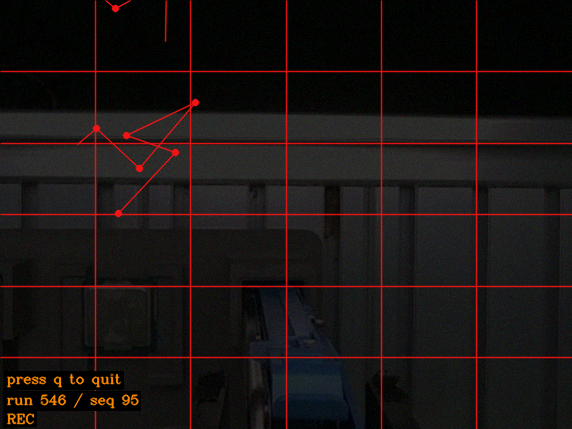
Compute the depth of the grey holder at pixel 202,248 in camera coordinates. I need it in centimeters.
26.7 centimeters
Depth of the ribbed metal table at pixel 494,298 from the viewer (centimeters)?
29.2 centimeters
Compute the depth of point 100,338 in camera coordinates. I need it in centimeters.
25.4 centimeters
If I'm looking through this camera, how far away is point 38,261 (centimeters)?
25.8 centimeters
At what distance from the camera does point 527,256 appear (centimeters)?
29.2 centimeters
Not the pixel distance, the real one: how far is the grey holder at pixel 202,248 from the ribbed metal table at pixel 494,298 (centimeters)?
15.9 centimeters
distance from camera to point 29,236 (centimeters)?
25.9 centimeters
